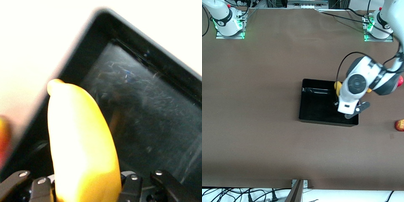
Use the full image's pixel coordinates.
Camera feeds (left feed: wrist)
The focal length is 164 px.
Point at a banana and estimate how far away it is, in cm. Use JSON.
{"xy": [80, 143], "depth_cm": 9.5}
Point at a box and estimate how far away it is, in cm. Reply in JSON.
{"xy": [163, 118], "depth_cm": 25.4}
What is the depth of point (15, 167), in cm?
22.9
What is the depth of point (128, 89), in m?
0.250
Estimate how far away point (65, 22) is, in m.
0.244
